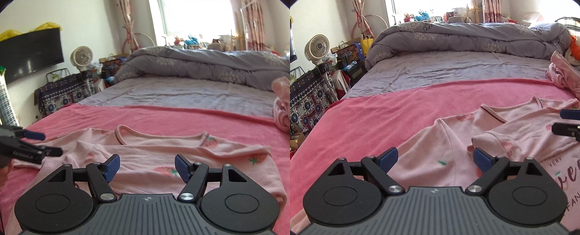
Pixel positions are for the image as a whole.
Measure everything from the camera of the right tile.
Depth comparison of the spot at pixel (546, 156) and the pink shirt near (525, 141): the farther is the pink shirt near (525, 141).
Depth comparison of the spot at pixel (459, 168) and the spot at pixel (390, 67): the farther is the spot at pixel (390, 67).
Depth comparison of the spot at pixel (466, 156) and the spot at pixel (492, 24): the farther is the spot at pixel (492, 24).
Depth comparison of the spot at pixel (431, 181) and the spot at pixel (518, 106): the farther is the spot at pixel (518, 106).
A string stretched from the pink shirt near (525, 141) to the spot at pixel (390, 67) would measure 69.0 cm.
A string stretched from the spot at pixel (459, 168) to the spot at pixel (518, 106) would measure 22.1 cm.
